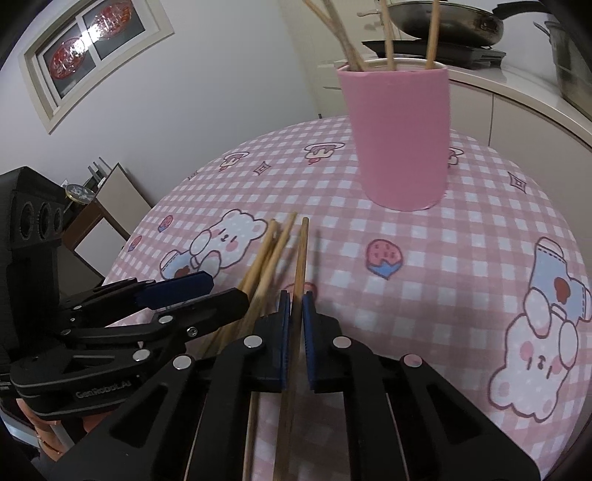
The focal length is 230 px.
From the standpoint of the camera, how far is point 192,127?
104.9 cm

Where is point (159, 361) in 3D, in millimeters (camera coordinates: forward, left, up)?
(70, 53, -47)

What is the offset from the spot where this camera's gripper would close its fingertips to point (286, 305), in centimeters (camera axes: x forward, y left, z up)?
(-2.2, 0.5, 0.6)

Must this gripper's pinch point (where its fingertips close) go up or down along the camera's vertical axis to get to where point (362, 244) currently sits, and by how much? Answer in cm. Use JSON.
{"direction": "up", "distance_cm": 3.5}

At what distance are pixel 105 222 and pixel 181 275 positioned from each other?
747mm

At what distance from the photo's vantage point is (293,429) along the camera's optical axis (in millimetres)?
80

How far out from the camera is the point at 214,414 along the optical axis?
45 millimetres

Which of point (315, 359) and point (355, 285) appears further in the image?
point (355, 285)

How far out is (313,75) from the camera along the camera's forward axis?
0.96 m

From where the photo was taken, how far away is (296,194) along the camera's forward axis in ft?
0.62

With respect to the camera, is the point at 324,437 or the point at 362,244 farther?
the point at 362,244

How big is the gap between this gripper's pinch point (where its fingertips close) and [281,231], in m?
0.06

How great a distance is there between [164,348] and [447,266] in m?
0.14

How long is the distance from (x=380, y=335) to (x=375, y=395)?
0.164ft

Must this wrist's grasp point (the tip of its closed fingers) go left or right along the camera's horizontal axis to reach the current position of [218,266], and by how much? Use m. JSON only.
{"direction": "left", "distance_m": 0.060}

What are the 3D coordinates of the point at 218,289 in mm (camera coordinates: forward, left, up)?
(154, 55, -34)

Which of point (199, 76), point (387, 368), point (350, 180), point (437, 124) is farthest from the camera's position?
point (199, 76)

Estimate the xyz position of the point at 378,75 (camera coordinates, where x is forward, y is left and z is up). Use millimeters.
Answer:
(80, -38, 76)

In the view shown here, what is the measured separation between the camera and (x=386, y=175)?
12.8 centimetres

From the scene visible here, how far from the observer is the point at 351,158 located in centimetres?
19.8

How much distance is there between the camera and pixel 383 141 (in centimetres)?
11.0

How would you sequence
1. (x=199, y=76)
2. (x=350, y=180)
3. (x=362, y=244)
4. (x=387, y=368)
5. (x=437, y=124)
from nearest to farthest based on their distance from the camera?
(x=387, y=368) < (x=437, y=124) < (x=362, y=244) < (x=350, y=180) < (x=199, y=76)

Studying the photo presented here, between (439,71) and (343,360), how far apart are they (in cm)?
13.4

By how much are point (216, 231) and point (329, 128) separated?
18.0 cm

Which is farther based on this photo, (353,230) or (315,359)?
(353,230)

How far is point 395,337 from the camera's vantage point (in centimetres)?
9.5

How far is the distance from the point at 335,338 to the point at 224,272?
0.11 m
